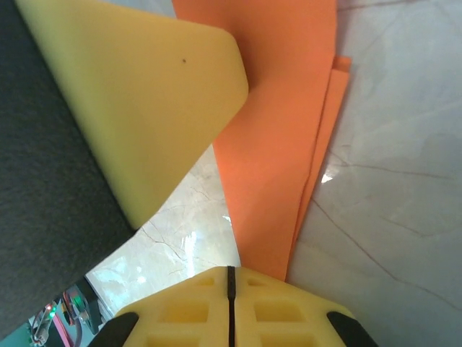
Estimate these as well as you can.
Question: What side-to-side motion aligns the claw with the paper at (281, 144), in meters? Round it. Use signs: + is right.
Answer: +0.01

